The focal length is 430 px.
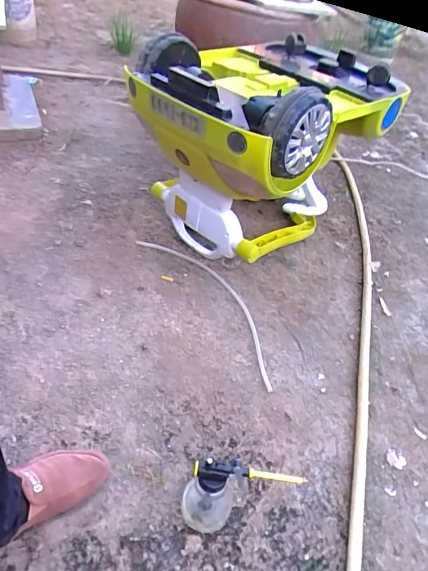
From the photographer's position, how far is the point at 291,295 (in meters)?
1.050

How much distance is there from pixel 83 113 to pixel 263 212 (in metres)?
0.999

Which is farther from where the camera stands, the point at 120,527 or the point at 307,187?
the point at 307,187

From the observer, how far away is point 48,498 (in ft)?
2.129

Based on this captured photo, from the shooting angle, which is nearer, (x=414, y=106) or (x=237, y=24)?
(x=237, y=24)

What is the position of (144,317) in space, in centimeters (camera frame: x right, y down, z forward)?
(-16.0, 7.3, 100.1)

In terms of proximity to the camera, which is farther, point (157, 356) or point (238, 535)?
point (157, 356)

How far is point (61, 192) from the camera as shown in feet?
4.557

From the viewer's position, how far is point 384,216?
1.266 m

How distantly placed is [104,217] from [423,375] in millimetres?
931

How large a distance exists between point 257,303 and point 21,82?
1.890 meters

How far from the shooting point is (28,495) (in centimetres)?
63.4

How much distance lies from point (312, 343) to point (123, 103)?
1314 millimetres

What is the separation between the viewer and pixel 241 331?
975 millimetres

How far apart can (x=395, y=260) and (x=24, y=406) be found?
95.1 centimetres

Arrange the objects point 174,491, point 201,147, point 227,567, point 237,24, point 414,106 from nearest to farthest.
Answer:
point 227,567 < point 174,491 < point 201,147 < point 237,24 < point 414,106

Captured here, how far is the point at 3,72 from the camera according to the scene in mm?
2272

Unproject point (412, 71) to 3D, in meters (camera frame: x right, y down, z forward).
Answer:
(0.759, -0.821, 1.664)

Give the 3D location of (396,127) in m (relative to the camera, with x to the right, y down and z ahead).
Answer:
(0.657, -0.567, 1.559)

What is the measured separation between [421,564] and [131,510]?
45.9cm

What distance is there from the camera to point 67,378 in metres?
0.875

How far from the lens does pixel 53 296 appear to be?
1.053 metres

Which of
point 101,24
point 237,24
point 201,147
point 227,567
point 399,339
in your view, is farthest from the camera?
point 101,24
